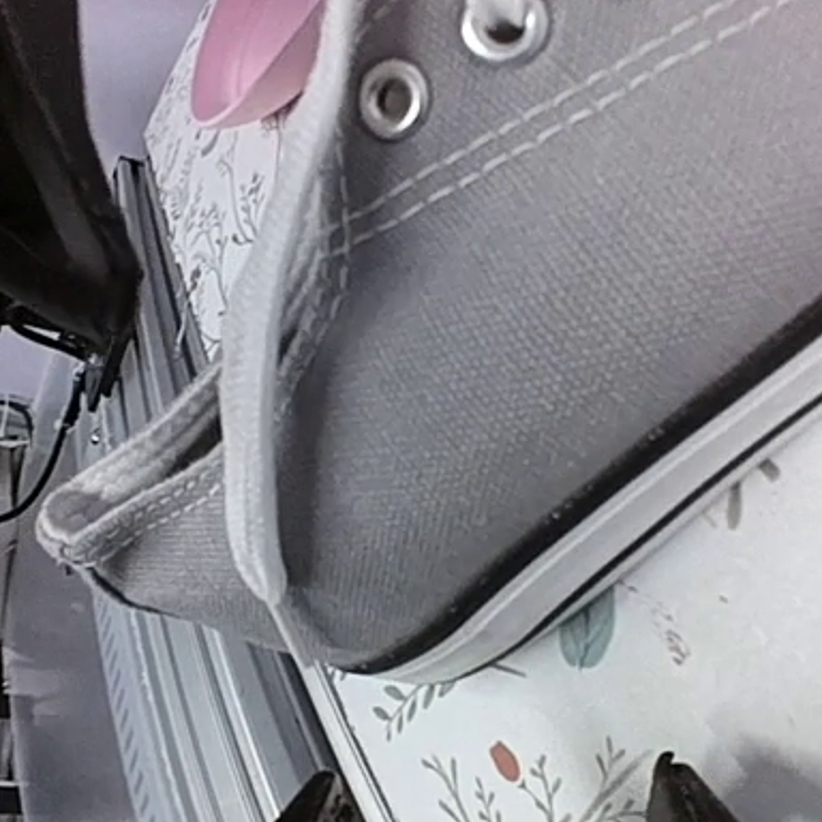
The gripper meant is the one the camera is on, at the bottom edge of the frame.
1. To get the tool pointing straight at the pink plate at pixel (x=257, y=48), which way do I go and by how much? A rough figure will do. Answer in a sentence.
Centering the claw on the pink plate means moving it 112 mm left and 122 mm up.
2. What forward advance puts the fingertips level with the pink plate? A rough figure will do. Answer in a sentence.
The forward distance from the fingertips along the gripper's pointing direction to the pink plate is 293 mm.
